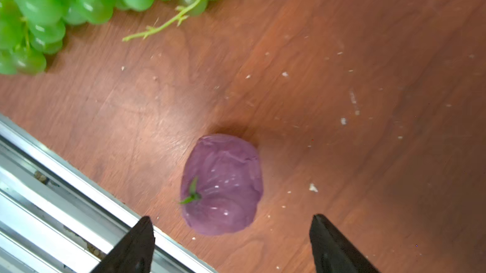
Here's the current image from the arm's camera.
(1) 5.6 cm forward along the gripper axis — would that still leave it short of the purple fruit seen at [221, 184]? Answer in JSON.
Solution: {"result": false}
